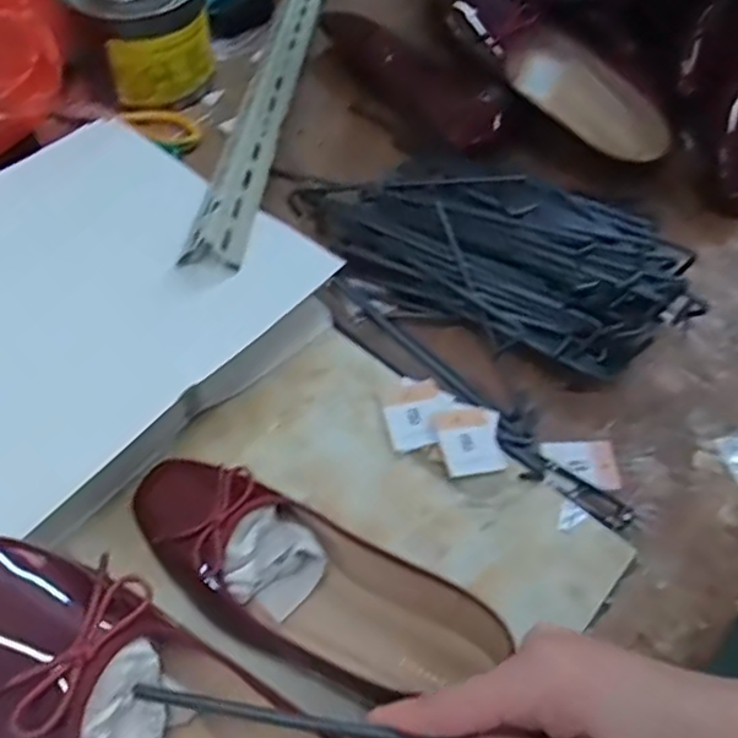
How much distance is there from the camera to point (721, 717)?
0.872 ft

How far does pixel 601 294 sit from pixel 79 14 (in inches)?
21.91

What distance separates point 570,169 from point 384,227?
21.7cm

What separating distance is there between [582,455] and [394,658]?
0.21 metres

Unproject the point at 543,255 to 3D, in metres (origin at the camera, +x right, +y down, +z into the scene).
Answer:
(0.143, -0.093, 0.601)

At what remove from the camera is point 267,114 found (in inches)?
25.29

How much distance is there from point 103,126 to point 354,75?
304mm

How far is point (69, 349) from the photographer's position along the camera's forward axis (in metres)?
0.50

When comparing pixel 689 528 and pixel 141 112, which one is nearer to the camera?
pixel 689 528

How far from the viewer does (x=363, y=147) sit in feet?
2.50

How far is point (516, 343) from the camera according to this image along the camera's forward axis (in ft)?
1.90

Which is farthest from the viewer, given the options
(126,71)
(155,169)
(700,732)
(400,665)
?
(126,71)

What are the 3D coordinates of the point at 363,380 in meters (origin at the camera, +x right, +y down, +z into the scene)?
(-0.005, 0.009, 0.558)

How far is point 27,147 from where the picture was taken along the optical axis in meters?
0.66

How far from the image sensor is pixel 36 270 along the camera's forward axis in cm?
50.8

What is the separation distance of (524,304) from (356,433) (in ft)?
0.56

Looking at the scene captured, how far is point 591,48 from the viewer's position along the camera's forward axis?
71.6 cm

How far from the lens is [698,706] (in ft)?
0.87

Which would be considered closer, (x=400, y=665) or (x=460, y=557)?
(x=400, y=665)

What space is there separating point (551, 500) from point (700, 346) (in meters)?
0.23

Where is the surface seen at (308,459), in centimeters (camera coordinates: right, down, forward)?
(-4.4, 6.5, 52.3)

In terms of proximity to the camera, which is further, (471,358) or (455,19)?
(455,19)

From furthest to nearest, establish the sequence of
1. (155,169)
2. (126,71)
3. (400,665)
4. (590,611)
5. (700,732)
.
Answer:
(126,71) > (155,169) > (590,611) > (400,665) > (700,732)
